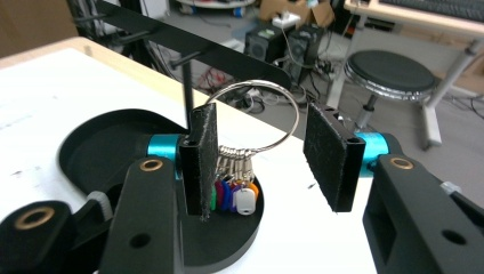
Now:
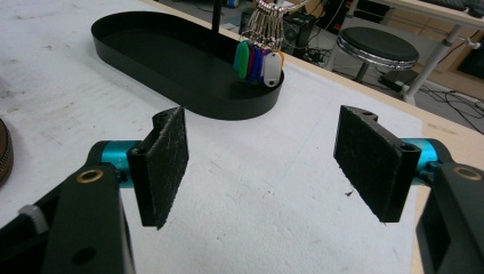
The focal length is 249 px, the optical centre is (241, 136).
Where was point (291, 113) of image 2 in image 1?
[271, 249]
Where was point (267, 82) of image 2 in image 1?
[243, 213]
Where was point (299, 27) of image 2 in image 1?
[306, 43]
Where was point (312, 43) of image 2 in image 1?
[322, 52]
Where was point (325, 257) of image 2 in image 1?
out of view
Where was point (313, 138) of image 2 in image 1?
out of view
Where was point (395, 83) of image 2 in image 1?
hidden
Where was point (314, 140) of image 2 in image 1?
out of view
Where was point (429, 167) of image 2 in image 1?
on the gripper
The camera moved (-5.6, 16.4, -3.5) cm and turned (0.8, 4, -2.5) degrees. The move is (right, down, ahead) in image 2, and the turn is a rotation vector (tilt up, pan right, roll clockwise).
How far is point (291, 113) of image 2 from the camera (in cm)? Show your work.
Same point in image 1: (271, 249)
Lens distortion: small
Without the rotation = (271, 249) rotated by (-0.8, -4, 2.5) degrees = (249, 253)
Disparity in y = 253 − 113 = 140 px
Pixels from centre = 253 − 136 = 117 px
Depth = (focal length × move down − pixels from centre × move ahead) / disparity = (249 × 16.4 − 117 × (-3.5)) / 140 = (4083.6 − (-409.5)) / 140 = 4493.1 / 140 = 32.1 cm
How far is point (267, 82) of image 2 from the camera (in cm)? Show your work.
Same point in image 1: (243, 213)
Lens distortion: small
Without the rotation = (243, 213) rotated by (-0.8, -4, 2.5) degrees = (222, 217)
Disparity in y = 217 − 82 = 135 px
Pixels from centre = 217 − 136 = 81 px
Depth = (focal length × move down − pixels from centre × move ahead) / disparity = (249 × 16.4 − 81 × (-3.5)) / 135 = (4083.6 − (-283.5)) / 135 = 4367.1 / 135 = 32.3 cm
